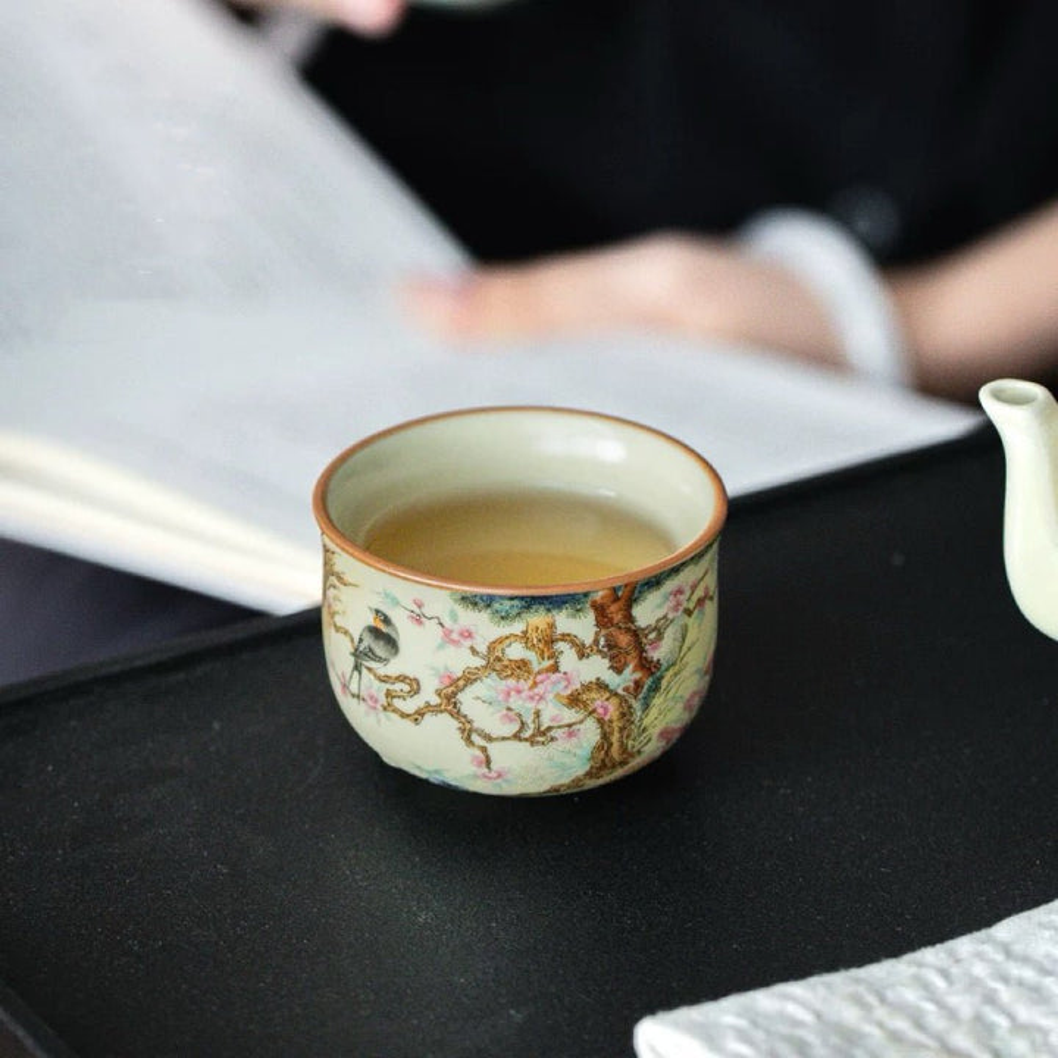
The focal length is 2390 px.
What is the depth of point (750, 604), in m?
0.501
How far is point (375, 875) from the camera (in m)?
0.418
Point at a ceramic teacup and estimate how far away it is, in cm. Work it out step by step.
Pixel: (519, 637)
Edge pixels: (325, 604), (716, 595)
Size in pixels = sqrt((716 - 325)**2 + (604 - 595)**2) = 391 px
Physical size ~ 6.8 cm
Depth = focal length * physical size / size in pixels = 2390 * 6.8 / 391 = 41.6 cm
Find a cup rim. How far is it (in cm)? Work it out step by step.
Pixel: (517, 589)
Edge pixels: (312, 504), (726, 510)
Size in pixels = sqrt((726 - 312)**2 + (510 - 504)**2) = 414 px
Physical size ~ 7.2 cm
Depth = focal length * physical size / size in pixels = 2390 * 7.2 / 414 = 41.6 cm
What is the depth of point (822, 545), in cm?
52.6
